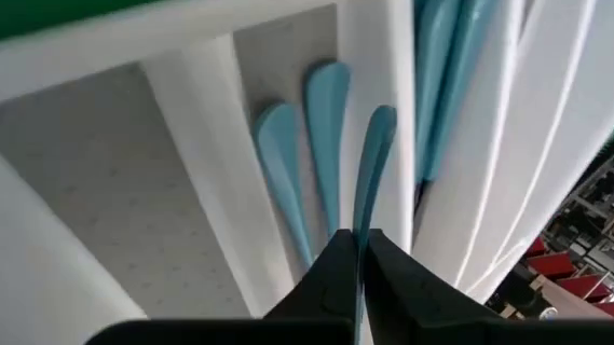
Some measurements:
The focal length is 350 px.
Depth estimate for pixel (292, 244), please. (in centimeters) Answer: Around 16.1 centimeters.
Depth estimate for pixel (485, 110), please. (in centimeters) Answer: Around 15.3 centimeters.
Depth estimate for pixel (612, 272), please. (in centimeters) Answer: Around 279.5 centimeters.
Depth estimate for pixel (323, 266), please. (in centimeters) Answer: Around 7.8 centimeters.
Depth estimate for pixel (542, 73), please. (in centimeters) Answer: Around 18.3 centimeters.
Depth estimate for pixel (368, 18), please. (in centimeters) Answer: Around 11.0 centimeters.
